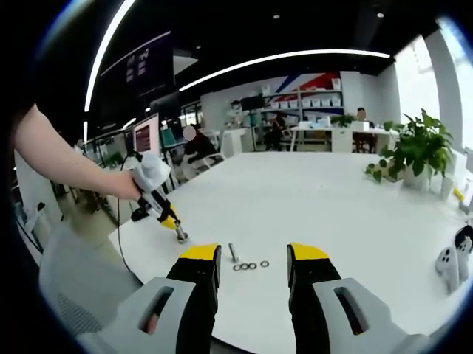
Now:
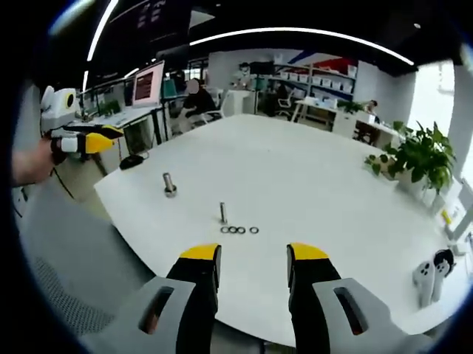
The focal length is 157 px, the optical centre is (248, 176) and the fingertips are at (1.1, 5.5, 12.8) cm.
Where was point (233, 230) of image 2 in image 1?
[245, 267]
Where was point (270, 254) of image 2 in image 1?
[282, 283]
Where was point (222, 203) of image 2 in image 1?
[230, 244]
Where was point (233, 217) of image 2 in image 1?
[243, 255]
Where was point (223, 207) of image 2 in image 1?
[232, 247]
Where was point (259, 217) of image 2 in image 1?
[267, 249]
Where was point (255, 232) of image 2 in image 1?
[265, 266]
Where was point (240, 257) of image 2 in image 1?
[253, 290]
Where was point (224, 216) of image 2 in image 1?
[234, 255]
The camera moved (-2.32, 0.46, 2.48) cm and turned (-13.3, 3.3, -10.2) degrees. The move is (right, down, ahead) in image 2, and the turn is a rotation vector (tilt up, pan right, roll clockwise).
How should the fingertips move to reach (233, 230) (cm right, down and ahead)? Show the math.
In image 1: (245, 267)
Lens distortion: too large to triangulate
Depth ~ 31.5 cm
Right of the camera ~ -3.1 cm
Down from the camera ~ 11.4 cm
From the fingertips = (right, down, depth) - fingertips = (-3.1, 11.4, 31.5) - (1.1, 5.5, 12.8) = (-4.2, 5.9, 18.7) cm
Between the fingers? no
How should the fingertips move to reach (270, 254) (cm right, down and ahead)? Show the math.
In image 1: (282, 283)
Lens distortion: too large to triangulate
Depth ~ 26.9 cm
Right of the camera ~ 4.2 cm
Down from the camera ~ 14.9 cm
From the fingertips = (right, down, depth) - fingertips = (4.2, 14.9, 26.9) - (1.1, 5.5, 12.8) = (3.1, 9.4, 14.1) cm
Between the fingers? no
